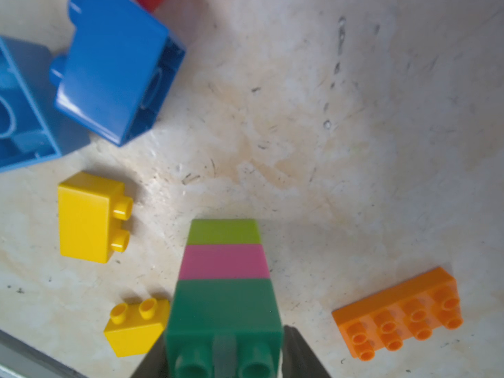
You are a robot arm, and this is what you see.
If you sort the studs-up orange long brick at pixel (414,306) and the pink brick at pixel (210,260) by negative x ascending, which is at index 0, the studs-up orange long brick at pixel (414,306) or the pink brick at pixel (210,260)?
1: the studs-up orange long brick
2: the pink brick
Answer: 1: the studs-up orange long brick
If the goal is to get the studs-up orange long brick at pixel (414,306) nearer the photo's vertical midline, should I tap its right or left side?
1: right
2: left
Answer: 1: right
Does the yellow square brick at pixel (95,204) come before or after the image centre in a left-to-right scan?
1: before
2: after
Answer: 1: before
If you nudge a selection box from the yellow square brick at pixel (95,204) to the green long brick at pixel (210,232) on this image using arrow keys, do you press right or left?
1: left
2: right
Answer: 2: right
